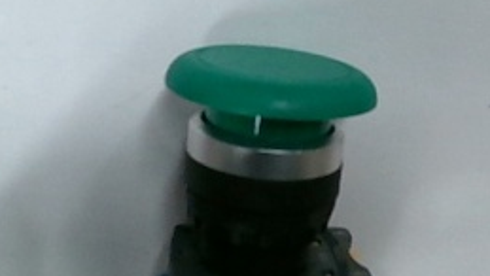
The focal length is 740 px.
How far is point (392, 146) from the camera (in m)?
0.17
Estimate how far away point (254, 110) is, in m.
0.13
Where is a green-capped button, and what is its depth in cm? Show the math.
Location: (267, 95)
Edges: (182, 96), (375, 96)
Size in the image = 375 - 182 = 193 px
Actual size ≈ 3.5 cm
Depth = focal length · actual size / size in the image = 740 · 3.5 / 193 = 13.4 cm
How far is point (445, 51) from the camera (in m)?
0.16
